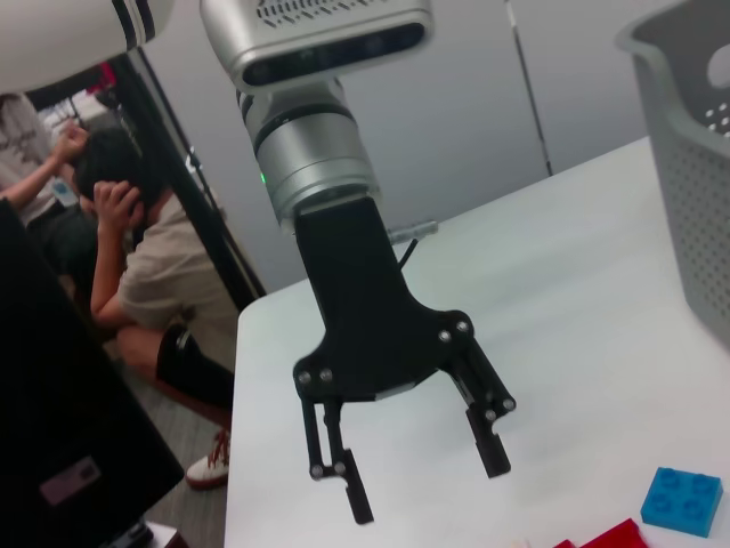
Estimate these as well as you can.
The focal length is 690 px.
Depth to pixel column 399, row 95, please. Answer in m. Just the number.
0.796

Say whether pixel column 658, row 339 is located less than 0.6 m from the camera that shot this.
Yep

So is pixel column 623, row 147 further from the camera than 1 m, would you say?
Nope

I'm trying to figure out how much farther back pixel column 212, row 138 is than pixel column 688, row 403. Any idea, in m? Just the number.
0.409

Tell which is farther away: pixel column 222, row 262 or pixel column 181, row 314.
pixel column 181, row 314

